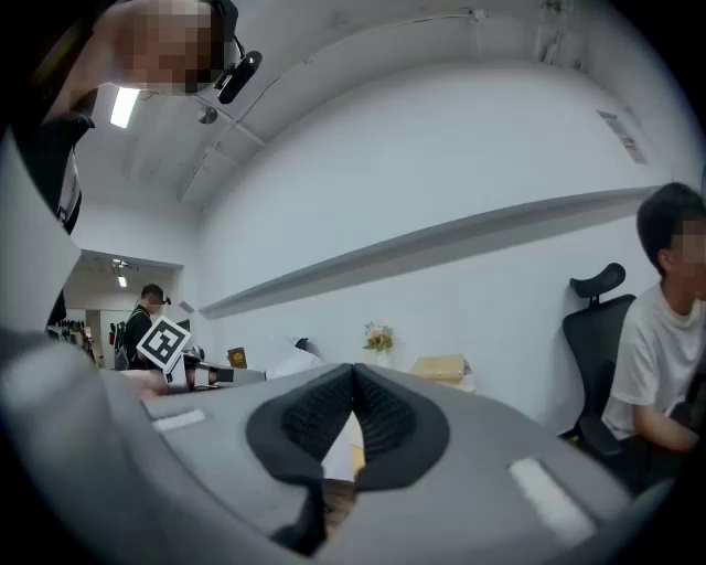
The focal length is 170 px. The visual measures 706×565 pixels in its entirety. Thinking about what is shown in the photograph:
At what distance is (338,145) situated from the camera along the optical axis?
1096 mm

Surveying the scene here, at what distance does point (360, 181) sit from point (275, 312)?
1222 mm

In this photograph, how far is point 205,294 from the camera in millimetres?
1799

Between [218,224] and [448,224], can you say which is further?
[218,224]

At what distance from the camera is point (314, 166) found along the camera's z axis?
116.0 cm

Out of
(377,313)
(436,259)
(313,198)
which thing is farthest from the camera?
(313,198)

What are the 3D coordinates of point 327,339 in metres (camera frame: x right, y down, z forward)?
(-0.180, 0.403, 1.110)

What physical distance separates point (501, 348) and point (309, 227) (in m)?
1.365

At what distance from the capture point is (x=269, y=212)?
4.342 ft

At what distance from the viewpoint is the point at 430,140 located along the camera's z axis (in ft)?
2.600

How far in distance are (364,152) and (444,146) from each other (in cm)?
51.8

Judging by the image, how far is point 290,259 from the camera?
1.119m

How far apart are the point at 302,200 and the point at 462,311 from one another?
4.233ft

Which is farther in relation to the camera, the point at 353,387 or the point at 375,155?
the point at 375,155

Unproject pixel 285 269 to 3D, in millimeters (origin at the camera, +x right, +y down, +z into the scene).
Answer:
(-484, -82, 1134)

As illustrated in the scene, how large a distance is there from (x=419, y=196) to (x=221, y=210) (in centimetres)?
258.4

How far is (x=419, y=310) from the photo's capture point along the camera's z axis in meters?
0.888

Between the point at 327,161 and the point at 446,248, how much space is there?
106.6 centimetres

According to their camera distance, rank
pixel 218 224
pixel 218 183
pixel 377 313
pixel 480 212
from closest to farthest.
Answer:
1. pixel 480 212
2. pixel 377 313
3. pixel 218 224
4. pixel 218 183

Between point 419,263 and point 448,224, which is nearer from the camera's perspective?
point 448,224

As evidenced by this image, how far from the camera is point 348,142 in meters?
1.056

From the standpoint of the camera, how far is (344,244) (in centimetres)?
94.0

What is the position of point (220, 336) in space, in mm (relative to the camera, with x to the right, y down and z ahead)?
(-1760, 726, 1801)
